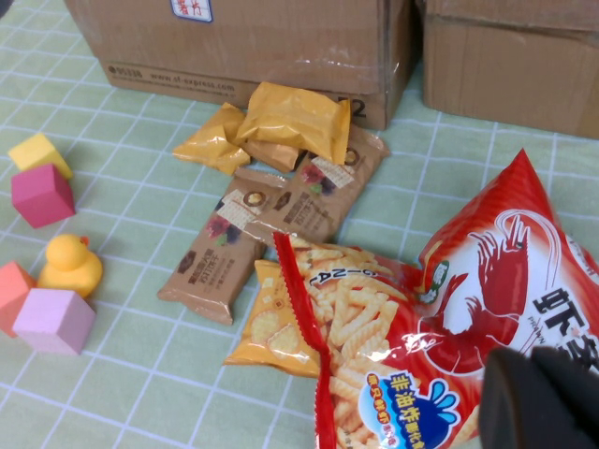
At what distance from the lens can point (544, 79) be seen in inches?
17.62

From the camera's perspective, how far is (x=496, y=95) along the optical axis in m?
0.48

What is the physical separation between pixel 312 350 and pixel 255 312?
0.166 feet

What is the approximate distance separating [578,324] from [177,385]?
0.851 feet

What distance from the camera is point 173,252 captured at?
466 millimetres

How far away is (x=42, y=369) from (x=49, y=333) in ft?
0.15

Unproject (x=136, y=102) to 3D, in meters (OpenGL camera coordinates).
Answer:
(-0.167, 0.139, -0.587)

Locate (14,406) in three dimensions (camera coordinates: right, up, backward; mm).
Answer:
(-201, -119, -404)

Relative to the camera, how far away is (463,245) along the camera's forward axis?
348 millimetres

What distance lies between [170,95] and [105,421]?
334 mm

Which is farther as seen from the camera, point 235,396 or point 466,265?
point 235,396

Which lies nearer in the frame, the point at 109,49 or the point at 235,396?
the point at 235,396

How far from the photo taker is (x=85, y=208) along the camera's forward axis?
508 millimetres

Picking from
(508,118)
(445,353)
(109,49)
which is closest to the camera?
(445,353)

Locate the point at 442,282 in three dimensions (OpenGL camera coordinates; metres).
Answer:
(0.087, -0.027, -0.345)

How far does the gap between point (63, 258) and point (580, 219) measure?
0.39 metres

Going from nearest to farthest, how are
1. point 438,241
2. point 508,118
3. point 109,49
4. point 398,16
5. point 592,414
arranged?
point 592,414 → point 438,241 → point 398,16 → point 508,118 → point 109,49

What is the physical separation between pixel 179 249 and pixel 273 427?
170 millimetres

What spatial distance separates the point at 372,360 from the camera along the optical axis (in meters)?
0.32

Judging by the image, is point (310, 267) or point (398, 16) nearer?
point (310, 267)

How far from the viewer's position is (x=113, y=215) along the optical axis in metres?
0.50

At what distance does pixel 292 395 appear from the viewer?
1.253ft

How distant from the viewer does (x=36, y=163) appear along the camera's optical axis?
50.0 cm
